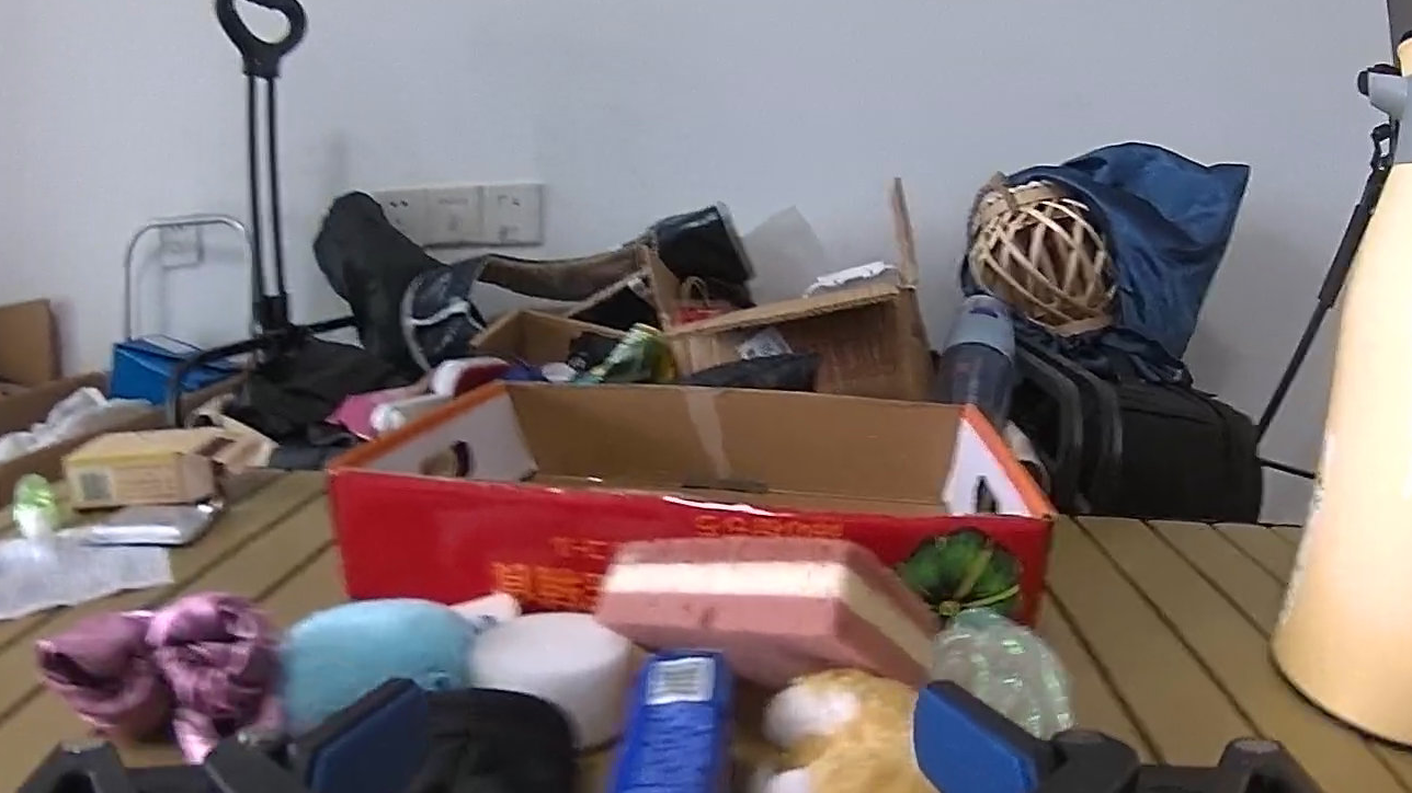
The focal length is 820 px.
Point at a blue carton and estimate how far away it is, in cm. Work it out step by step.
Position in the image: (667, 784)
Edges: (610, 778), (730, 786)
Size in the image = √((730 − 610)² + (786 − 778)²) = 120 px
Actual size ≈ 2.9 cm
Distance from the camera = focal length × actual size ÷ size in the image = 820 × 2.9 ÷ 120 = 19.8 cm
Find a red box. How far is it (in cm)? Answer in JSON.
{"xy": [436, 532], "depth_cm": 36.6}
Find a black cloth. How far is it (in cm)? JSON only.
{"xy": [482, 784], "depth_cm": 22.2}
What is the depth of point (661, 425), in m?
0.572
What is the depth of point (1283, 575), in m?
0.427
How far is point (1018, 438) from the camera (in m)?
0.644
